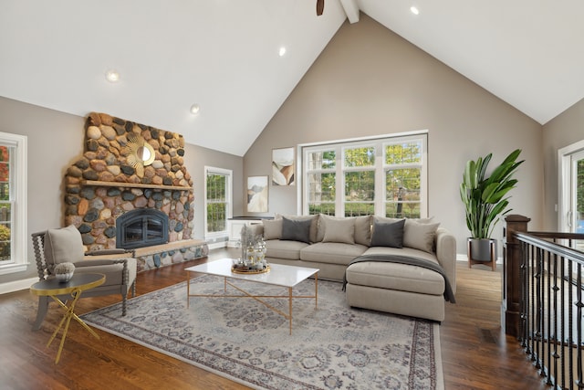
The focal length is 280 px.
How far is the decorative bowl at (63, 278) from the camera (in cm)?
236.3
